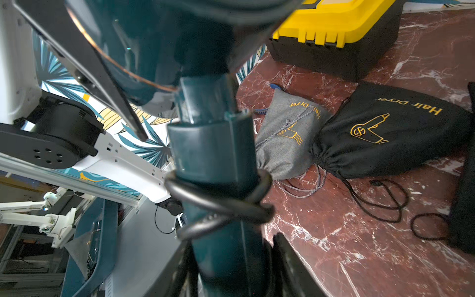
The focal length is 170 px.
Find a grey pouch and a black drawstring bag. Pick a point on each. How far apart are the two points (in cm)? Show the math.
Grey pouch: at (296, 119), depth ~ 39.8 cm
Black drawstring bag: at (391, 128), depth ~ 29.2 cm
Gap in the image plane ~ 13.3 cm
Depth gap = 39.8 - 29.2 = 10.6 cm
Total distance = sqrt(gap in the image plane**2 + depth gap**2) = sqrt(13.3**2 + 10.6**2) = 17.0 cm
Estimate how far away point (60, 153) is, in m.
0.245
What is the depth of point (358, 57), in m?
0.362
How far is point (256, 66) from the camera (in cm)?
71.1
